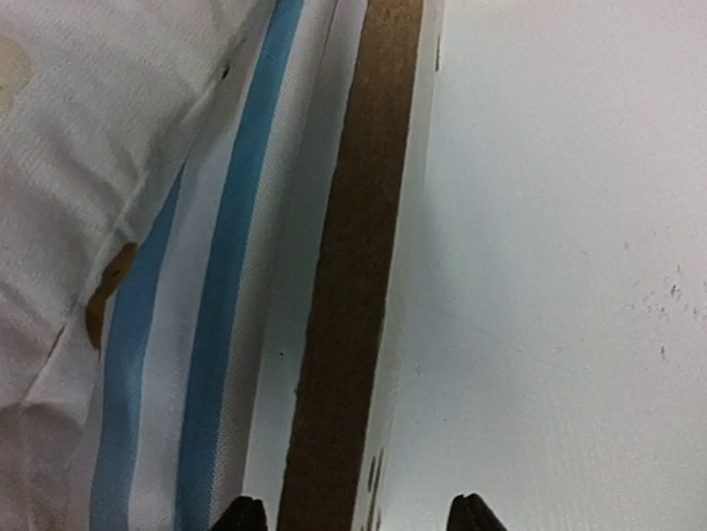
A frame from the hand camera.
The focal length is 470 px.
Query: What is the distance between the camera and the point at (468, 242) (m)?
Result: approx. 0.228 m
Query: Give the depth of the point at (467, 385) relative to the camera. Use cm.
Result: approx. 21.0 cm
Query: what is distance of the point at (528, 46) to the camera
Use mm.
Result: approx. 253 mm
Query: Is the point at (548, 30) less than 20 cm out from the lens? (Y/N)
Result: N
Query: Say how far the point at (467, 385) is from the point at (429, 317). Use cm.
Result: approx. 3.7 cm
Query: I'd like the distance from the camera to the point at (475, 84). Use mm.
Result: approx. 250 mm
